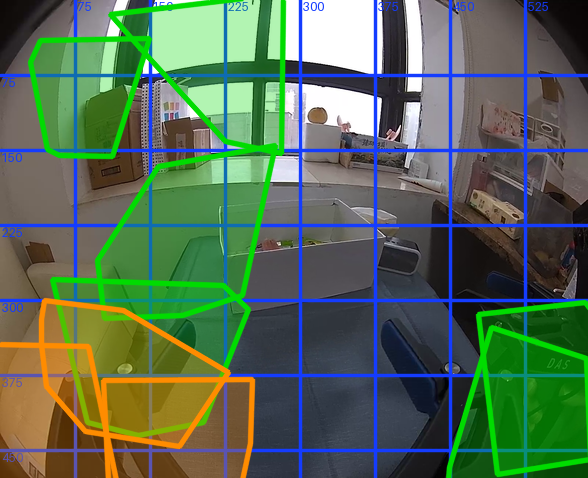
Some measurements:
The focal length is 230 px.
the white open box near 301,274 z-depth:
368 millimetres
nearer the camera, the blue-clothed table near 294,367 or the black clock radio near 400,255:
the blue-clothed table
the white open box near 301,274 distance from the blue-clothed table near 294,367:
149 millimetres
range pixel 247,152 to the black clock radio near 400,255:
926 millimetres
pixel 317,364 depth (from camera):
300 millimetres
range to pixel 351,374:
284 millimetres
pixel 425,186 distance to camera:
773 millimetres
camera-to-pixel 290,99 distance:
956 millimetres
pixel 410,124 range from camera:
910 millimetres
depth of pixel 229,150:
1061 millimetres
